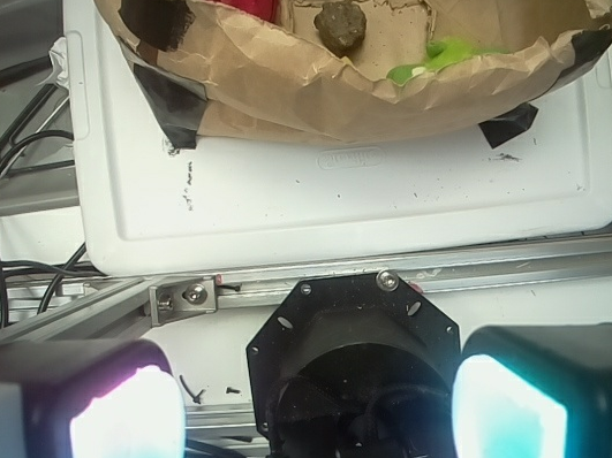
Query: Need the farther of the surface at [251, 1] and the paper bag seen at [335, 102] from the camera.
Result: It's the surface at [251, 1].
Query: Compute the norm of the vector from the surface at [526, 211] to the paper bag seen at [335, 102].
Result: About 193 mm.
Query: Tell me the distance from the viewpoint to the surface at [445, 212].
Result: Estimated at 285 mm.
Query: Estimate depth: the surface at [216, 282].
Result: 286 mm from the camera.
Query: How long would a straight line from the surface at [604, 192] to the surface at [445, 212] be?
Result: Somewhere around 129 mm.
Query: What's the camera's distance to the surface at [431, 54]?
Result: 271 mm.
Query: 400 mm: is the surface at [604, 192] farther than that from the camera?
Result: nope
